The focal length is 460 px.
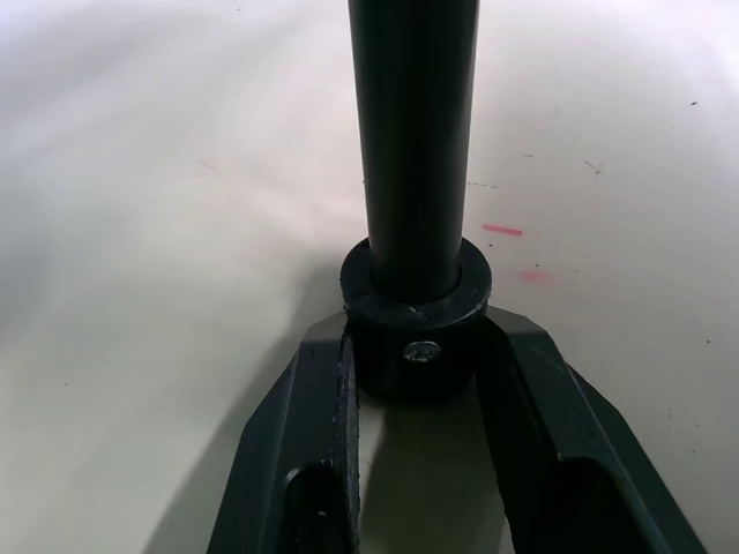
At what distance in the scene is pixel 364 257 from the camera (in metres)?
0.088

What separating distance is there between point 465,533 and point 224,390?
5.6cm

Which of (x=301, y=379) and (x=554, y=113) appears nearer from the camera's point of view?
(x=301, y=379)

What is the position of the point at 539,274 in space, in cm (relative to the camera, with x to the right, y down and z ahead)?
(4.5, -0.1, 12.1)

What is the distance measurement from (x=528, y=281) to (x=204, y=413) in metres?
0.084

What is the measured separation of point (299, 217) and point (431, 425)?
0.073 metres

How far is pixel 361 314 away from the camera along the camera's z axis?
3.10 inches

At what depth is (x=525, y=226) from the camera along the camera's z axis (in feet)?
0.440

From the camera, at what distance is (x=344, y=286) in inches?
3.28

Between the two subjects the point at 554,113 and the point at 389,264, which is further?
the point at 554,113

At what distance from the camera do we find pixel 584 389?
0.066 meters

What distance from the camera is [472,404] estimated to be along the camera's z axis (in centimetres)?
9.4

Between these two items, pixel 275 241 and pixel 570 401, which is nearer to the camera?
pixel 570 401

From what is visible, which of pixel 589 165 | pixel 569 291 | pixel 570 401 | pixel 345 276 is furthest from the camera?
pixel 589 165

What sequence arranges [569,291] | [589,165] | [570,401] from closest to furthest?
1. [570,401]
2. [569,291]
3. [589,165]

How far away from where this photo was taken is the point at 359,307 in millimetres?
79

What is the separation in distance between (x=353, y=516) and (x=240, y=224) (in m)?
0.093

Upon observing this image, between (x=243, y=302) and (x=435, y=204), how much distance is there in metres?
0.065

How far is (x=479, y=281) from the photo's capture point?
8.1 centimetres

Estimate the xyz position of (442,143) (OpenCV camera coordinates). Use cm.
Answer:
(1.0, -1.8, 6.3)

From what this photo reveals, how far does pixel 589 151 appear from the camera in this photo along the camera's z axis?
163mm

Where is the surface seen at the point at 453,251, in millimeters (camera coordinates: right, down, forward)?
(14, -4, 77)

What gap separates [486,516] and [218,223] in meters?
0.104
